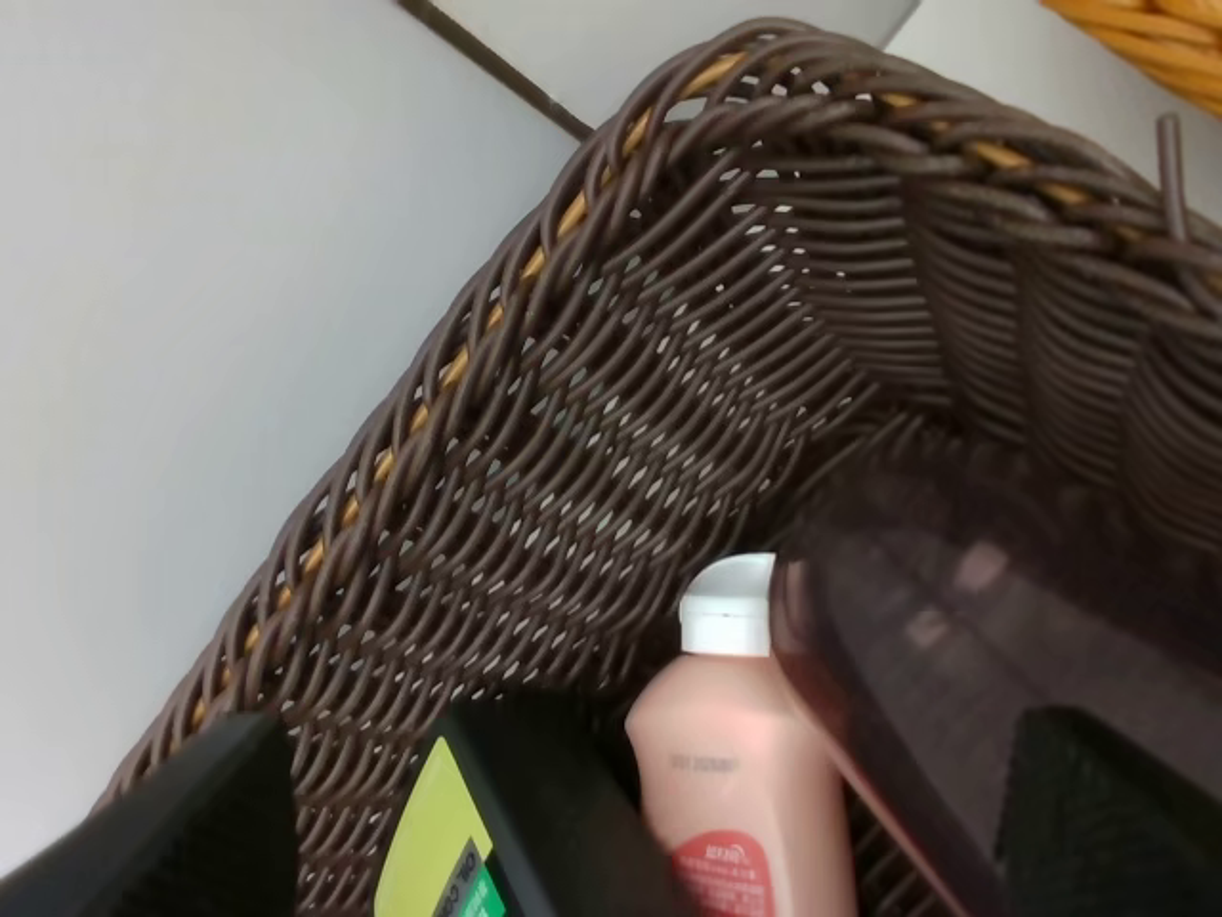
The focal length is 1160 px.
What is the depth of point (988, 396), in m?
0.22
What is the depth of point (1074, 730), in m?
0.11
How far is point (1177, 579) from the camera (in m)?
0.21
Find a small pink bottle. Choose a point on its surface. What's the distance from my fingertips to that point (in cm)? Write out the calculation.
Where the fingertips would meet: at (654, 748), depth ≈ 12.4 cm
Small pink bottle: at (736, 784), depth ≈ 22.2 cm
Forward = object depth − fingertip depth = 22.2 − 12.4 = 9.8 cm
Right of the fingertips ≈ 1.8 cm
Down from the fingertips ≈ 3.1 cm
Distance = √(forward² + right² + down²) = √(9.8² + 1.8² + 3.1²) = 10.4 cm
